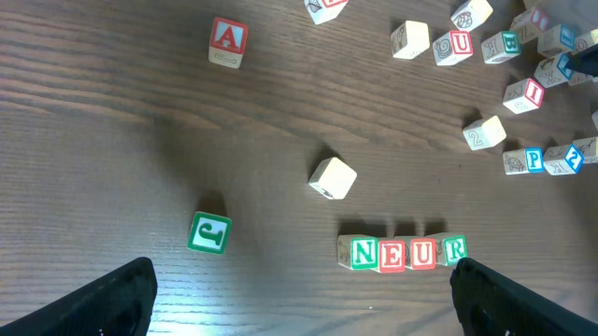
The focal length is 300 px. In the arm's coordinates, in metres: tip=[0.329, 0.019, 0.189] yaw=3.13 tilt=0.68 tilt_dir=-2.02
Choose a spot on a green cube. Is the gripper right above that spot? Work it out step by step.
Green cube: at (210, 228)
Going straight down, the gripper lands at: (230, 233)
Error right in the picture ≈ -0.019 m
Error up in the picture ≈ 0.007 m
Picture right, in the arm's axes = (cos(yaw), sin(yaw)) = (cos(3.13), sin(3.13)) = (-1.000, 0.012)
Picture up, in the arm's axes = (-sin(yaw), cos(yaw)) = (-0.012, -1.000)
Move = error right · picture right + error up · picture up = -0.019 · (-1.000, 0.012) + 0.007 · (-0.012, -1.000) = (0.019, -0.007) m
Goal = tip + move = (0.329, 0.019) + (0.019, -0.007) = (0.348, 0.012) m
Distance to move = √(0.019² + (-0.007)²) = 0.02025 m
Lined up (within 0.02 m)? 0.02025 ≥ 0.02, so no
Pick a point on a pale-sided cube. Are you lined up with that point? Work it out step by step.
Pale-sided cube: at (333, 177)
Going straight down, the gripper lands at: (230, 233)
Error right in the picture ≈ 0.089 m
Error up in the picture ≈ 0.053 m
Picture right, in the arm's axes = (cos(yaw), sin(yaw)) = (cos(3.13), sin(3.13)) = (-1.000, 0.012)
Picture up, in the arm's axes = (-sin(yaw), cos(yaw)) = (-0.012, -1.000)
Move = error right · picture right + error up · picture up = 0.089 · (-1.000, 0.012) + 0.053 · (-0.012, -1.000) = (-0.090, -0.052) m
Goal = tip + move = (0.329, 0.019) + (-0.090, -0.052) = (0.239, -0.033) m
Distance to move = √((-0.090)² + (-0.052)²) = 0.104 m
Lined up (within 0.02 m)? 0.104 ≥ 0.02, so no
